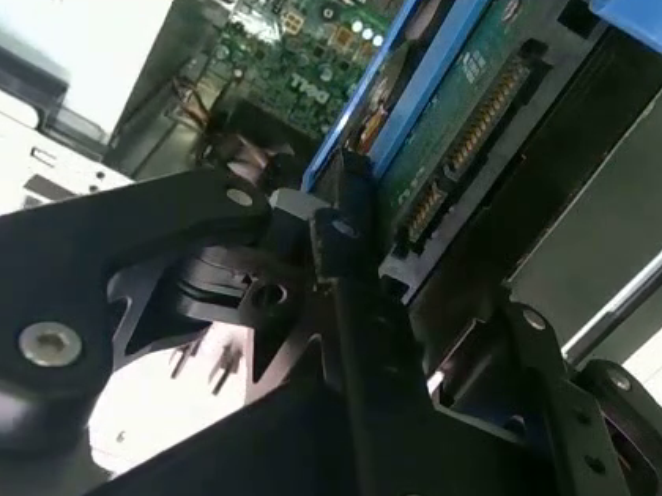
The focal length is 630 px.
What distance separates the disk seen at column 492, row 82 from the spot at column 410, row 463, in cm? 7.5 cm.
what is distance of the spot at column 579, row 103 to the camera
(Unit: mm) 111 mm.
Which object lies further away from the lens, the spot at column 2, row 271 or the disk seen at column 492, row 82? The disk seen at column 492, row 82.
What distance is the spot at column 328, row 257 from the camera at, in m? 0.109 m.
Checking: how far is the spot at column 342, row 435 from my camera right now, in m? 0.072 m.
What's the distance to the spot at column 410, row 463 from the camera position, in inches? 2.7 in.
